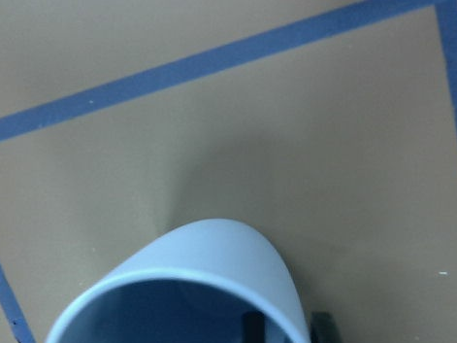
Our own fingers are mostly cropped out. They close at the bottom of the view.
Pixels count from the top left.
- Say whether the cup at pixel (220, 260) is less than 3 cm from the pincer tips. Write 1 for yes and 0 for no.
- 0
